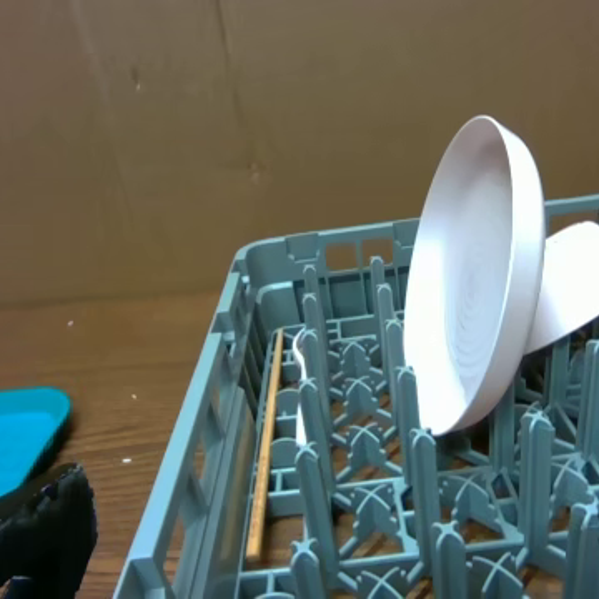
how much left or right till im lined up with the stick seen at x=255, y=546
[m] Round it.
0.05 to the left
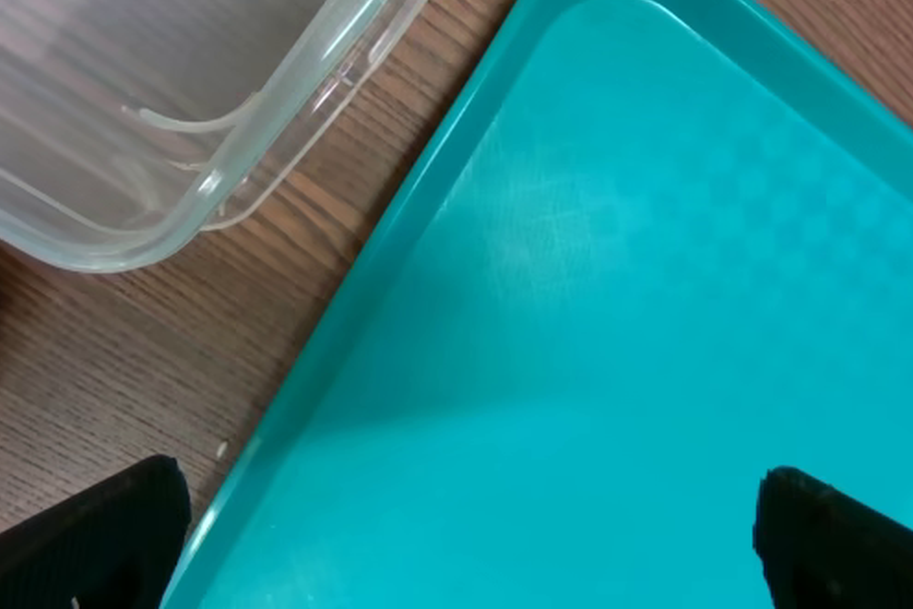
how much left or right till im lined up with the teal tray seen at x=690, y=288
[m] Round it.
0.09 to the right
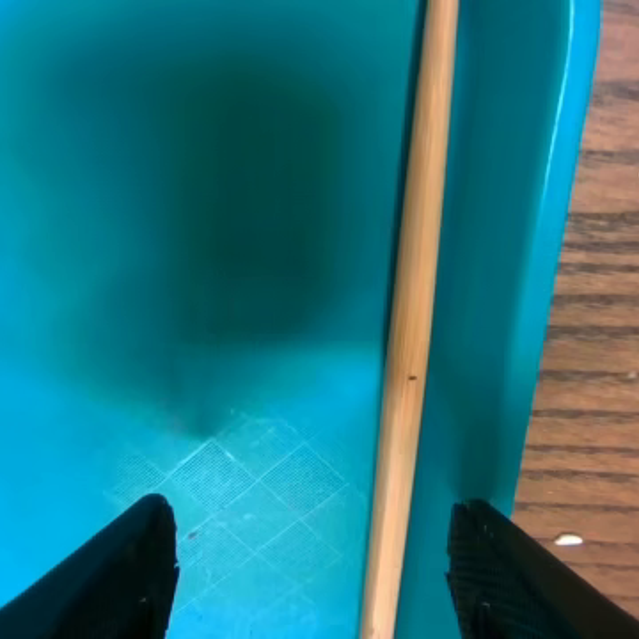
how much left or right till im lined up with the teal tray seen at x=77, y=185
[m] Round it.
0.04 to the left
